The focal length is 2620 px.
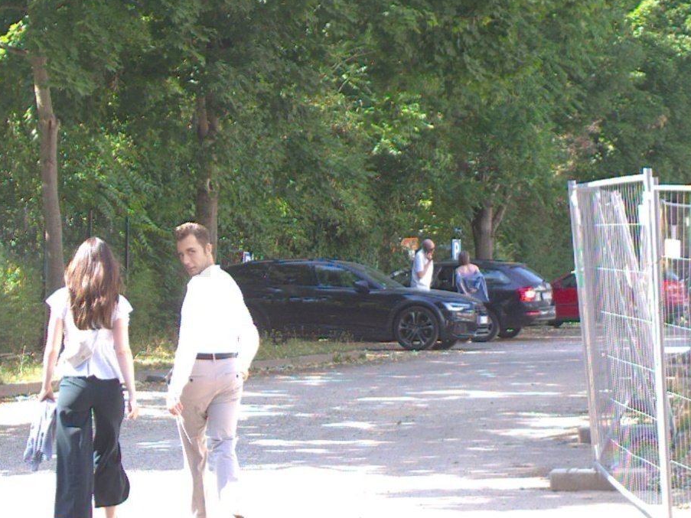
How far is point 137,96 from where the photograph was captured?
3554 cm

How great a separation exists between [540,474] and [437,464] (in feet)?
3.49

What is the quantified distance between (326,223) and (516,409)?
25929 mm

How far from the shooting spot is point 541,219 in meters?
64.9

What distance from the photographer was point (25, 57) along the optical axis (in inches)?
1269

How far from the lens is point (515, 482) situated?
1790cm

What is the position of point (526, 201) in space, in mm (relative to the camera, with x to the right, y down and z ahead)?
(4070, -1282, 59506)

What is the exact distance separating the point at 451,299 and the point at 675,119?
26660 millimetres

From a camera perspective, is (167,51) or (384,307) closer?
(167,51)

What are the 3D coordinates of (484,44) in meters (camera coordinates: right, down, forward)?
(1.91, -2.95, 36.54)

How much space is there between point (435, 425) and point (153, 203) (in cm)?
1940

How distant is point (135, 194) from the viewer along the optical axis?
134 ft

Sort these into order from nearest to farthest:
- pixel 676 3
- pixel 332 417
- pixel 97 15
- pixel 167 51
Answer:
1. pixel 332 417
2. pixel 97 15
3. pixel 167 51
4. pixel 676 3

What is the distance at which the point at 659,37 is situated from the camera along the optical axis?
68.8 m

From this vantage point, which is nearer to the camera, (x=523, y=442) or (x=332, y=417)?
(x=523, y=442)

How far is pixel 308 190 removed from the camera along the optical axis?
47.4m

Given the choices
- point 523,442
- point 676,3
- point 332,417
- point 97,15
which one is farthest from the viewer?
point 676,3

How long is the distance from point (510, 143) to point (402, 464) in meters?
39.2

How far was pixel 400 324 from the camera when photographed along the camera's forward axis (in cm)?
4250

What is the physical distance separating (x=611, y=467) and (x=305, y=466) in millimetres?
2228

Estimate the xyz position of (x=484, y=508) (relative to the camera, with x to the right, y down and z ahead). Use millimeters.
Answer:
(865, 1542, 16348)

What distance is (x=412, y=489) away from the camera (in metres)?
17.5
